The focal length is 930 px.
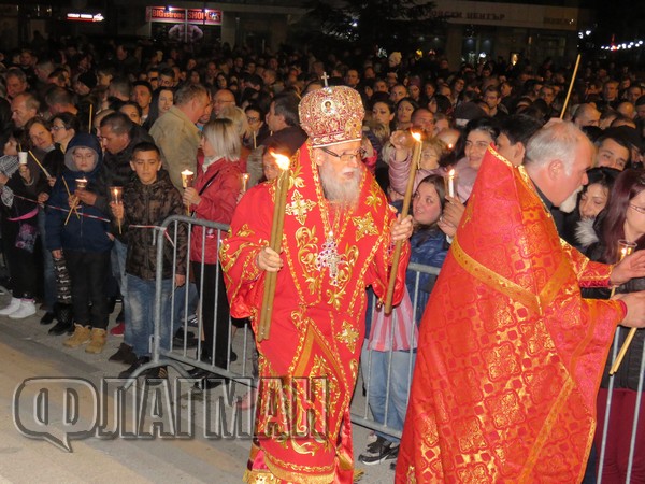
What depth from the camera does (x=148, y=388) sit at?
684 centimetres

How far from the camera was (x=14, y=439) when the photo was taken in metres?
5.69

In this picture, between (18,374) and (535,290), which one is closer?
(535,290)

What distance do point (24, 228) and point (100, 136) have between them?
1.18 metres

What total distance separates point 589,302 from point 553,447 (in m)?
0.63

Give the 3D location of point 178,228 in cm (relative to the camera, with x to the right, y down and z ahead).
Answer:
(-104, -10, 679)

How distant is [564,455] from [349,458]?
1.30m

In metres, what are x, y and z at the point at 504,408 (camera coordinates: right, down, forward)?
(0.75, 0.68, 3.82)

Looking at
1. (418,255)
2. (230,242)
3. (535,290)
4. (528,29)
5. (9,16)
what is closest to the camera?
(535,290)

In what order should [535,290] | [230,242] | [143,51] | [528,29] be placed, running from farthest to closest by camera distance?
1. [528,29]
2. [143,51]
3. [230,242]
4. [535,290]

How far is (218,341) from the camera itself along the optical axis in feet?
22.4

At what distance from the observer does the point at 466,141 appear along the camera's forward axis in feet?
23.1

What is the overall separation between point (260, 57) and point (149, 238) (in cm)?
1832

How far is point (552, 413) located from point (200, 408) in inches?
130

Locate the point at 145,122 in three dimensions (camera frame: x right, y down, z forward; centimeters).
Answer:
(-204, -138, 1076)

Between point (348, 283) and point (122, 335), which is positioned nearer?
point (348, 283)

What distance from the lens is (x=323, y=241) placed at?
449 centimetres

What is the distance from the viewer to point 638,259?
13.4 ft

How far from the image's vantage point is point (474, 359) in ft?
12.6

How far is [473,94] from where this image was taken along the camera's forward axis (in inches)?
605

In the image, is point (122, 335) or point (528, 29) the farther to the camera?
point (528, 29)

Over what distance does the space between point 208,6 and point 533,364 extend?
112 feet

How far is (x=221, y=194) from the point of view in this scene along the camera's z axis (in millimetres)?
6871
